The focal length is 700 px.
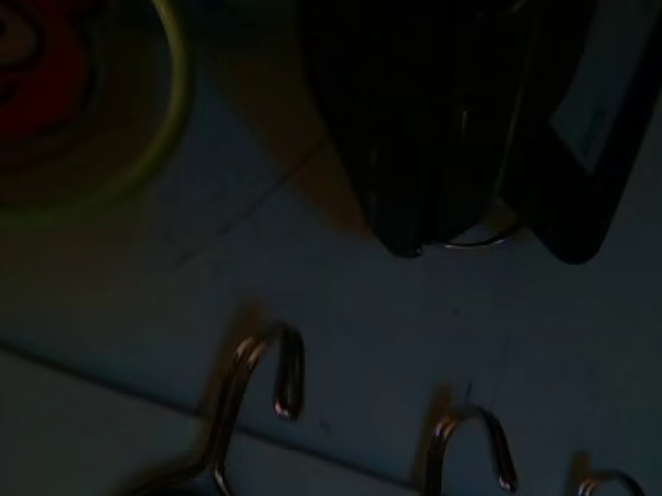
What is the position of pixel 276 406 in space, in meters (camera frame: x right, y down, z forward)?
(-0.009, 0.025, 0.108)

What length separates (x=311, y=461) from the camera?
0.109 metres

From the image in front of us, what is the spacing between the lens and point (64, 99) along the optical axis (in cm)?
9.3

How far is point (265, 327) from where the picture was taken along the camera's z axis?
0.109m

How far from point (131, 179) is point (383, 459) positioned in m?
0.061

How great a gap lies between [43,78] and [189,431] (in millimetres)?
51

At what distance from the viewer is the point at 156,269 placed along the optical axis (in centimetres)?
10.2

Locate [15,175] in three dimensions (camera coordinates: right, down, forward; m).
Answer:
(-0.039, -0.009, 0.090)

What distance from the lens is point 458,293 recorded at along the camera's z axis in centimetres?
13.0

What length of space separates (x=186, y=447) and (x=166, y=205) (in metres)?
0.035

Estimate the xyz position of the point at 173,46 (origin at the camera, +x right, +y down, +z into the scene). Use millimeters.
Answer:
(-20, -25, 93)

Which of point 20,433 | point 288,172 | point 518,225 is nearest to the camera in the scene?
point 20,433

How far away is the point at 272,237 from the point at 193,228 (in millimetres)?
13

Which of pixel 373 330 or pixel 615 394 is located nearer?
pixel 373 330

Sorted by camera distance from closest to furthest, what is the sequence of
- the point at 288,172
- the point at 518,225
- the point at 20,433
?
the point at 20,433 < the point at 288,172 < the point at 518,225

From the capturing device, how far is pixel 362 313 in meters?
0.118

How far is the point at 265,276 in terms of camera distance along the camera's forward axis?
110 millimetres

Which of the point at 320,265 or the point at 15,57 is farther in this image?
the point at 320,265

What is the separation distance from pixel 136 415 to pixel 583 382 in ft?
0.307

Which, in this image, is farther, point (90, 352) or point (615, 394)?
point (615, 394)

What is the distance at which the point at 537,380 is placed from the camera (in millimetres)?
138

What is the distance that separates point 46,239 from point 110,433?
0.027 m

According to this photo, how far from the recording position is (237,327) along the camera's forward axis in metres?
0.107
